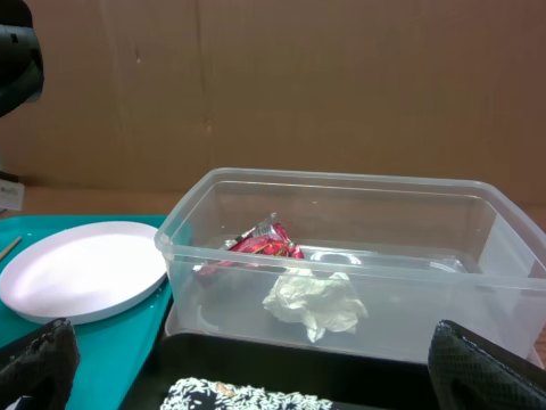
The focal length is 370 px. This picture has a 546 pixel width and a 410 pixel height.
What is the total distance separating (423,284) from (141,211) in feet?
1.477

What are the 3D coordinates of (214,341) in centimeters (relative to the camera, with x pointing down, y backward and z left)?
(10.5, -28.2, 4.5)

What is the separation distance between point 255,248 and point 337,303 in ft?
0.421

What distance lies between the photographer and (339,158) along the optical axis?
599mm

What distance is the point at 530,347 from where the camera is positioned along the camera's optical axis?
11.28 inches

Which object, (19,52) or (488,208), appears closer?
(19,52)

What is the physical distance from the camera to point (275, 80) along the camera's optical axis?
0.553 meters

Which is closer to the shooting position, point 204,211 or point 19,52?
point 19,52

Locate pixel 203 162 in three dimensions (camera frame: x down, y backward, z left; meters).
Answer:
(-0.073, -0.624, 0.119)

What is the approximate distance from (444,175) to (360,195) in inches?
9.24

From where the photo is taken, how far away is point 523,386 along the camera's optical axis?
0.216 feet

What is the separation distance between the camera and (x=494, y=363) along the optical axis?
0.073m

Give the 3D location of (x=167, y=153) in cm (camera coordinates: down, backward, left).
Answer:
(-8.9, -62.2, 18.0)

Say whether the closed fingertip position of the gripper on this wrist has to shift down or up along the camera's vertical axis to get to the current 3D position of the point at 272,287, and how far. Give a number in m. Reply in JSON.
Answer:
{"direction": "down", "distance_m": 0.031}

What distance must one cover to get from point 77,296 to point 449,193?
41.2cm

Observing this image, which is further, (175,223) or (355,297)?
(175,223)

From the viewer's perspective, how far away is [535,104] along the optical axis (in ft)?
1.755

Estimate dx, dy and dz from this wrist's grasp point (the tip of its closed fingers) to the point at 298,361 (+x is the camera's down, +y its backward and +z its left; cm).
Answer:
(8.1, -17.9, -2.4)

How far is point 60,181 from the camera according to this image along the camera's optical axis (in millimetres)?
670

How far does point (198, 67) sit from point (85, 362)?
42.8 centimetres

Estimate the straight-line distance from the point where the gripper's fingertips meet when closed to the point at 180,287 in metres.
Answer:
0.231

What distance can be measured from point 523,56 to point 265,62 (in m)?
0.349

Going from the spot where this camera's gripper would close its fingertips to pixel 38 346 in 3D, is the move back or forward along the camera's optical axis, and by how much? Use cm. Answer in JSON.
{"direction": "back", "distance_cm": 1.9}

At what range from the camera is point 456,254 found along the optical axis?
43.8 cm

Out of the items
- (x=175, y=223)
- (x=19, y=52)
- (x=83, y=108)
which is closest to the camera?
(x=19, y=52)

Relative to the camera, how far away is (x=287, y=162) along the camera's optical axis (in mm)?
610

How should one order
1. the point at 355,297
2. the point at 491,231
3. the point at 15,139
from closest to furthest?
the point at 355,297
the point at 491,231
the point at 15,139
